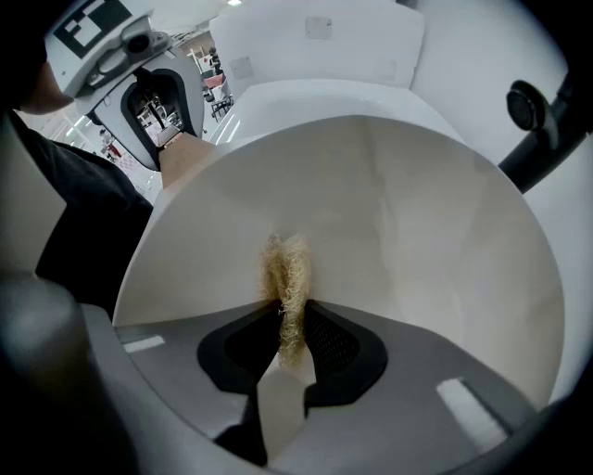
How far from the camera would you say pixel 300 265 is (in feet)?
0.327

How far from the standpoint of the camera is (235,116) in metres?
0.199

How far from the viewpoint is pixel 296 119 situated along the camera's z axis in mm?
182

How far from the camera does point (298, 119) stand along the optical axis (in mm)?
182

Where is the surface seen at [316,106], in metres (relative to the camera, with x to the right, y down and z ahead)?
(0.030, -0.212, 0.184)

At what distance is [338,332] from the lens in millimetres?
63

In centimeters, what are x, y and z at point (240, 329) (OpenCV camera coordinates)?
(-2.9, 4.8, 5.9)

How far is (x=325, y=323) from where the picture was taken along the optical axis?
7.4cm

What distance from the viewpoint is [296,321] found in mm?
88

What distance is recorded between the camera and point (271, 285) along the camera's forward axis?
10.7cm
